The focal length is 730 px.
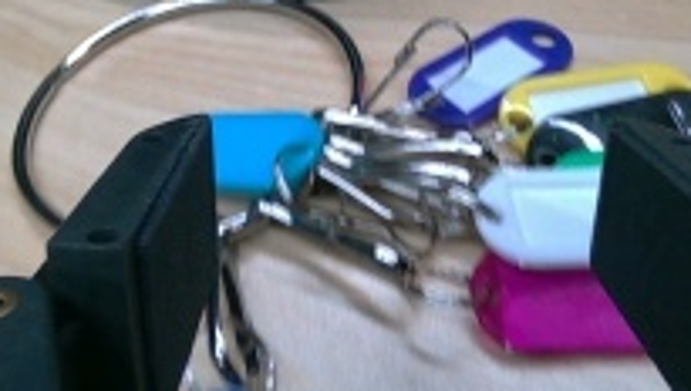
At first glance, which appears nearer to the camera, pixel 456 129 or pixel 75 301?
pixel 75 301

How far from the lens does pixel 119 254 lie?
0.226 ft

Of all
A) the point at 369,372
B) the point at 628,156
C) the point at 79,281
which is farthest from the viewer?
the point at 369,372

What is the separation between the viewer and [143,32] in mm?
201

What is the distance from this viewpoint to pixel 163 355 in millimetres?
76

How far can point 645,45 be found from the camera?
7.22 inches

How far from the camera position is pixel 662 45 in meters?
0.183

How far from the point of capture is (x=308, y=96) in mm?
180

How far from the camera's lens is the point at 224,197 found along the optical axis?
0.157 metres

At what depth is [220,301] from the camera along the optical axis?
0.139 metres

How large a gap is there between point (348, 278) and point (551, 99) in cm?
6.0

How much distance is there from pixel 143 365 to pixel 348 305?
72mm

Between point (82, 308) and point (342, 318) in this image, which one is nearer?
point (82, 308)

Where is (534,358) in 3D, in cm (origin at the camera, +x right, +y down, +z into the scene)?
(3.4, 2.9, 13.3)

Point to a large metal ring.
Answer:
[190,79]

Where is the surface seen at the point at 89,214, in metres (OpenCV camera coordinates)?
(-0.026, 0.002, 0.075)

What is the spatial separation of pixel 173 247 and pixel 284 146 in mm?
69

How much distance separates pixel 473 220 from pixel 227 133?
0.182 feet
